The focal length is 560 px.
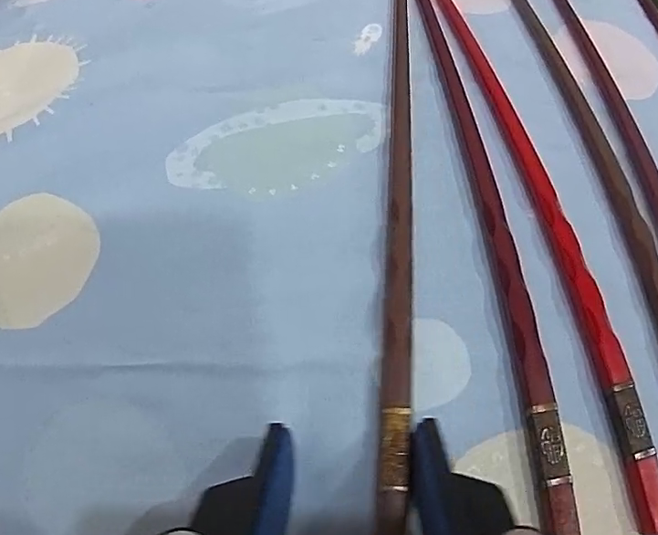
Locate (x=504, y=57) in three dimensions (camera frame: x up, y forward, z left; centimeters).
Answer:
(7.8, 19.0, -6.4)

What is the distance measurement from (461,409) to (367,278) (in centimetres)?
4.2

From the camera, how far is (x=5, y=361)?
0.14 meters

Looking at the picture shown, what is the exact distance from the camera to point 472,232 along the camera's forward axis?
152 mm

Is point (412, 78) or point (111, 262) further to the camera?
point (412, 78)

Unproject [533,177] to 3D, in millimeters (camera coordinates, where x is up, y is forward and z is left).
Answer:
(27, 158, -61)

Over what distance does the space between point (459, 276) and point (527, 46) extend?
10.8 cm

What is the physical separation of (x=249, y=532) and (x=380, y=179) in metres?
0.11

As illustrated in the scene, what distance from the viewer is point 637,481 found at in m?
0.11

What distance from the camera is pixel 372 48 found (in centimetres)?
19.3

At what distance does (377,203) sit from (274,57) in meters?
0.07

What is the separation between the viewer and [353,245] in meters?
0.15

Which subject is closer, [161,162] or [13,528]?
[13,528]

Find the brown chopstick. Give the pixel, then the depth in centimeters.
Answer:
(400, 246), 14.9 centimeters

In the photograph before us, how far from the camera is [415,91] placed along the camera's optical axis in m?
0.18

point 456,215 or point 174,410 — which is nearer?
point 174,410

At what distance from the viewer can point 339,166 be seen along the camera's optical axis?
0.542ft

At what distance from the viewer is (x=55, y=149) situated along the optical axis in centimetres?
17.5
